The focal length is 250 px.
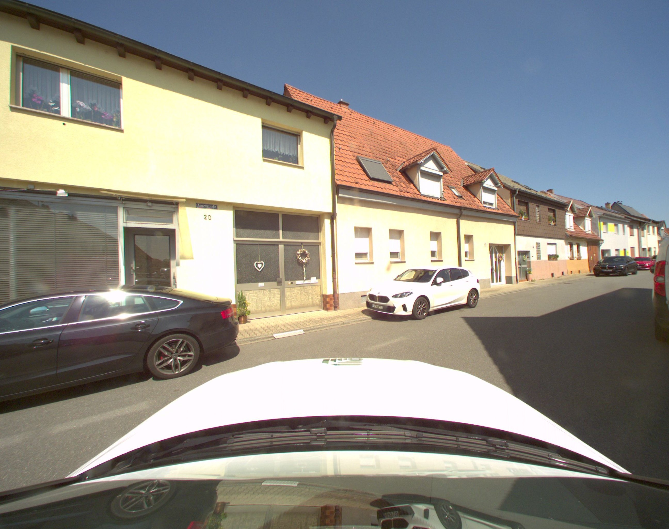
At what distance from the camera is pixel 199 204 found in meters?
6.52

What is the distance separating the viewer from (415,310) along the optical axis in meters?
7.05

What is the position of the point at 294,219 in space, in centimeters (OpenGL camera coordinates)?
(-149, 143, -827)

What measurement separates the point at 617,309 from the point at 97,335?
1146 centimetres

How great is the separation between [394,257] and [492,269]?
27.1ft

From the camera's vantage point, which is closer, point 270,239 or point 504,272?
point 270,239

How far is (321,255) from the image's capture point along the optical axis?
8.81m

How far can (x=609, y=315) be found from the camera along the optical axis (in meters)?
6.27

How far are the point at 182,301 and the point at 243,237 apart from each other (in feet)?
12.1

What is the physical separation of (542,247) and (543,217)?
2.20 m

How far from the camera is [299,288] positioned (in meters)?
8.29

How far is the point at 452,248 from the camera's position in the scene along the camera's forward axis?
12275mm

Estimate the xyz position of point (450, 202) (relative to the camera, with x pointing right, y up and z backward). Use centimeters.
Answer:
(530, 285, -1199)

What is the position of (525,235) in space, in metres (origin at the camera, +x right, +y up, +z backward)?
(12.58, 1.85, -16.87)

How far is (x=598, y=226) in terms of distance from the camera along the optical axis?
26.5 meters

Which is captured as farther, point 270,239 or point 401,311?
point 270,239

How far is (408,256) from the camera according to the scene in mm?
10618

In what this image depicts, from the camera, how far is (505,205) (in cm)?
1582

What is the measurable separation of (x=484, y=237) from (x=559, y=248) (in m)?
11.7

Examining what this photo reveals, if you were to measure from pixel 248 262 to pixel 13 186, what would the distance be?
468 centimetres

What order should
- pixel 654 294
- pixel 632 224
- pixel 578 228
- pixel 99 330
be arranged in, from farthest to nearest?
pixel 632 224
pixel 578 228
pixel 654 294
pixel 99 330

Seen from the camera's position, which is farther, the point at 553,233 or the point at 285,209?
the point at 553,233

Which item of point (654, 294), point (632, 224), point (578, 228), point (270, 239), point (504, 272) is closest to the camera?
point (654, 294)
